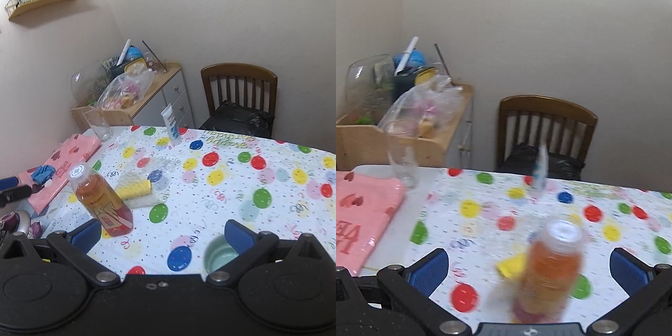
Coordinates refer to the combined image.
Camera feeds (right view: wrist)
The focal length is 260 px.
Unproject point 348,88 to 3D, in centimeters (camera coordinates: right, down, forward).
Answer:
(-40.3, -21.1, 56.0)

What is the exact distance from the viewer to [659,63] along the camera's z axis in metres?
1.040

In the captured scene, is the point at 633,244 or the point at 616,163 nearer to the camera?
the point at 633,244

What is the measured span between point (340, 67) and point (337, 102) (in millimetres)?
103

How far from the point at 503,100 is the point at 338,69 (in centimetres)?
71.6

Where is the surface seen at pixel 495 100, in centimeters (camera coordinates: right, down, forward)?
(-4.3, -31.6, 118.3)

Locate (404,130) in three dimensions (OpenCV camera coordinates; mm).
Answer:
(-266, -103, 658)

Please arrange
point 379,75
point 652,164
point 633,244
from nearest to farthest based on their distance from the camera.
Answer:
1. point 633,244
2. point 379,75
3. point 652,164

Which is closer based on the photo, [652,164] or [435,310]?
[435,310]

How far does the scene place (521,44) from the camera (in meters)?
1.047

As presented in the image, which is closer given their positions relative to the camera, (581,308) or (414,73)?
(581,308)

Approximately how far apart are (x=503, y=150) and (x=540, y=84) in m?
0.366

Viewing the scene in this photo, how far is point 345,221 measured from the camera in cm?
43.5

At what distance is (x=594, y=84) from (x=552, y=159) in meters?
0.412

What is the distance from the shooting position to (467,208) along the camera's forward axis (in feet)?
1.711

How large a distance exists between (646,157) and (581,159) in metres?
0.456

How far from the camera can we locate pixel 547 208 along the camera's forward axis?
1.776 feet

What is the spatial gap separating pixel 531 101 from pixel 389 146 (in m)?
0.768

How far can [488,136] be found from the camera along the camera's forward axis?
1276mm

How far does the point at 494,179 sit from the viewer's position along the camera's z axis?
61.6 centimetres

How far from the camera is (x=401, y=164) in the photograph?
0.541 meters

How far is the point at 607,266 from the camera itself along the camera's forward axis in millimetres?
416

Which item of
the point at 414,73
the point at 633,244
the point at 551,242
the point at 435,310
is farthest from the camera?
the point at 414,73
